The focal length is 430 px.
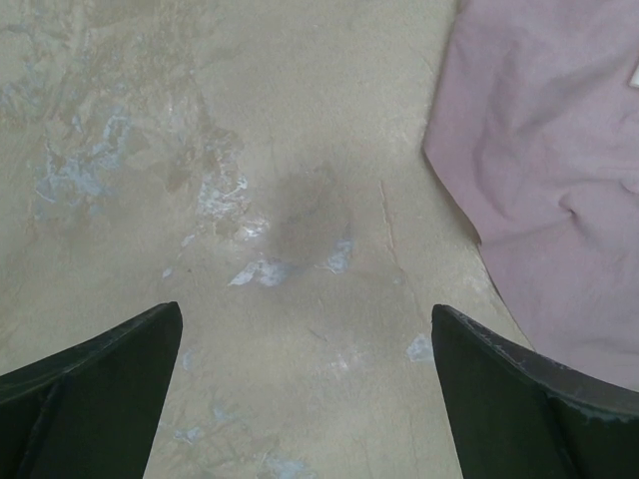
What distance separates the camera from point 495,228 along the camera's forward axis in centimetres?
22.1

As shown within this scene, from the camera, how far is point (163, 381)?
0.434 ft

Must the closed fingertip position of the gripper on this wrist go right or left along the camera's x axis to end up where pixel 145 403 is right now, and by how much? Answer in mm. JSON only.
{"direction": "left", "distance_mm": 43}

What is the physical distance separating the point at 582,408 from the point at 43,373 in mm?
98

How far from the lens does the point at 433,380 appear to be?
241mm

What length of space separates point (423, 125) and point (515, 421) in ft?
0.54

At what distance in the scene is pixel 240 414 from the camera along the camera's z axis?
0.831 feet

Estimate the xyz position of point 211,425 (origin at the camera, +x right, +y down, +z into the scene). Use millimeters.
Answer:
(-65, 111, 256)

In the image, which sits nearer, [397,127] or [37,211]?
[397,127]

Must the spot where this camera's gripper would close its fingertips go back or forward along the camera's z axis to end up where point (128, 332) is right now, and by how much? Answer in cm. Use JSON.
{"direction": "back", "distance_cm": 3.6}

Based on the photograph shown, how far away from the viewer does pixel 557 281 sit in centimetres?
22.5

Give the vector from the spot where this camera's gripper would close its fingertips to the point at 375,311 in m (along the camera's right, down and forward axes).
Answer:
(0.036, 0.015, 0.088)

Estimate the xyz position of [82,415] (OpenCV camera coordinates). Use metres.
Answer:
(-0.048, 0.036, 0.088)

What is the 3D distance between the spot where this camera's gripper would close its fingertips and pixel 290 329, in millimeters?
98

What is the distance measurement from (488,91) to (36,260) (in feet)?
0.86

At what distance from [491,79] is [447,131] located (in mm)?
32

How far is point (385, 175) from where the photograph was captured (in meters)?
0.22

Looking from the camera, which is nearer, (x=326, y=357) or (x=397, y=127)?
(x=397, y=127)

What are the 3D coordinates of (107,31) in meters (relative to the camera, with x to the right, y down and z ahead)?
(-0.110, -0.108, 0.224)

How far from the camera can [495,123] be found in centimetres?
21.3

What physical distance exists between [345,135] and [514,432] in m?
0.17

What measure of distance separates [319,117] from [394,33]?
5.5 centimetres

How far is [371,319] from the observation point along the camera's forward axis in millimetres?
237

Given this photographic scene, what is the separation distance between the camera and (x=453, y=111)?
8.41 inches

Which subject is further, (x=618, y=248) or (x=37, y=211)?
(x=37, y=211)
